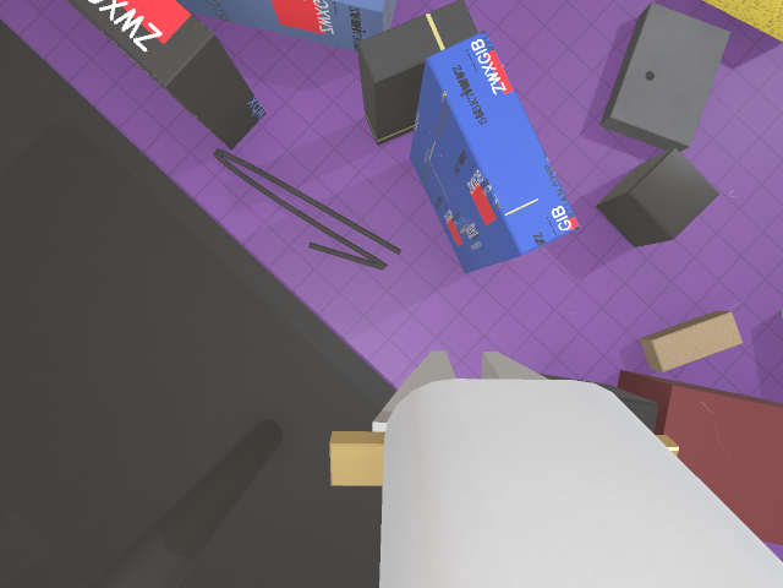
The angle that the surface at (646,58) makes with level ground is 0°.
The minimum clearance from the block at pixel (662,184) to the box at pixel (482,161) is 7.0 cm.
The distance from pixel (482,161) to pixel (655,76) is 18.4 cm.
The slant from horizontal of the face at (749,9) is 90°.
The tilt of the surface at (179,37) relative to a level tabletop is 0°.
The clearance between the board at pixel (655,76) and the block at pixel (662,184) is 1.7 cm.
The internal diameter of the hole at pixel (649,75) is 0.6 cm.
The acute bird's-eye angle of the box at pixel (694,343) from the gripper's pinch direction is 20°.
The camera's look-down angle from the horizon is 89°.
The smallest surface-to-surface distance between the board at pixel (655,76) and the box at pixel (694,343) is 10.5 cm.
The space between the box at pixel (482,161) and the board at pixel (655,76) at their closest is 9.6 cm.
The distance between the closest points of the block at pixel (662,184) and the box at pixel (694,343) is 5.6 cm.
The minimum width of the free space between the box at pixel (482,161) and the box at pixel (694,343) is 10.4 cm.
